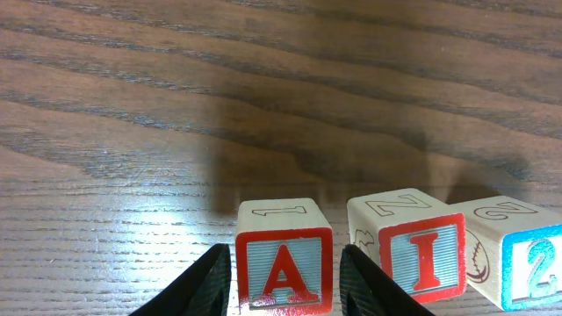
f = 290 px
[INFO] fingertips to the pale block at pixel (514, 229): 0.08 metres.
